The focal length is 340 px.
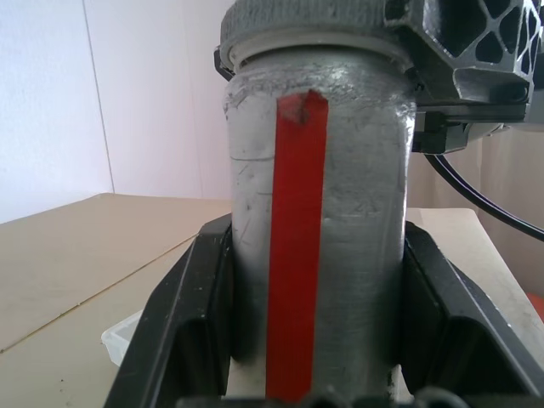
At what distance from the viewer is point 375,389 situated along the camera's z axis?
0.07 m

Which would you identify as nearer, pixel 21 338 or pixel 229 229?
pixel 229 229

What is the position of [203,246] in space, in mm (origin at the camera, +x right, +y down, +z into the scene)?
(-15, 9, 73)

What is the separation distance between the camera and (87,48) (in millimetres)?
784

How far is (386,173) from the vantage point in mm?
63

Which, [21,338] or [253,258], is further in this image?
[21,338]

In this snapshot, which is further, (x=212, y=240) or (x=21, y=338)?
(x=21, y=338)

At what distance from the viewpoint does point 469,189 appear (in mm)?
183

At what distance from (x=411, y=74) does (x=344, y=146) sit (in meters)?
0.02

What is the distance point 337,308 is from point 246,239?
0.074 ft

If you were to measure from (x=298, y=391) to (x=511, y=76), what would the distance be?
0.08 meters

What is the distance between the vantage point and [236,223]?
7.2cm

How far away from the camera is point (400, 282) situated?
7.0 centimetres

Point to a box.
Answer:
(121, 334)

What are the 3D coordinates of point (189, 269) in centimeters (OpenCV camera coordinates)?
(-1.6, 1.3, 6.7)

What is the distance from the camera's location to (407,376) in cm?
6.9

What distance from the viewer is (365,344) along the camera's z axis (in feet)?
0.22

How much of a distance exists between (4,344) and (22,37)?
26.13 inches
